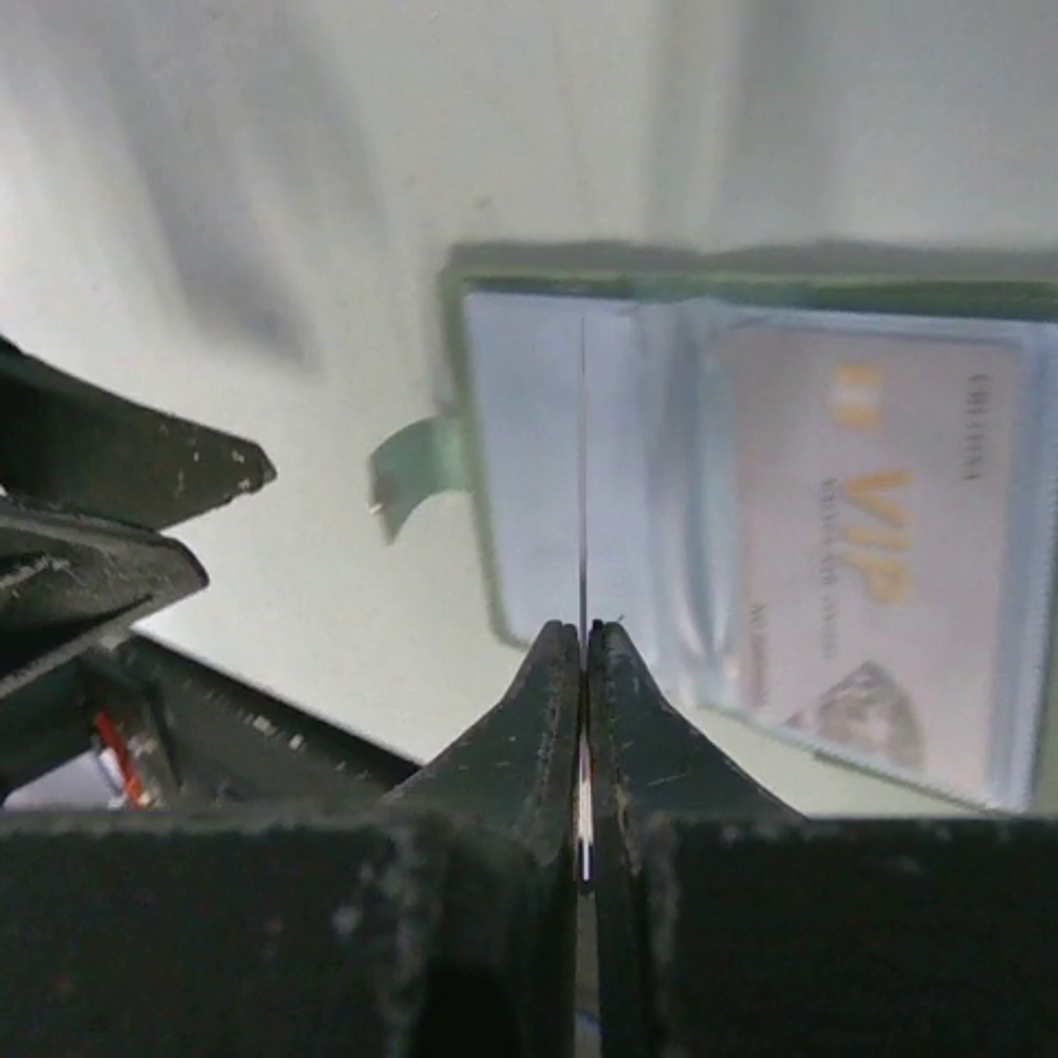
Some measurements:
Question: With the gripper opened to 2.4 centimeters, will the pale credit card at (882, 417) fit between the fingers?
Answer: no

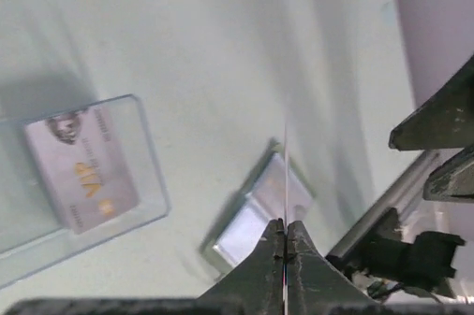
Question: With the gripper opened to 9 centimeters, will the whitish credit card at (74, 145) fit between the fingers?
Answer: yes

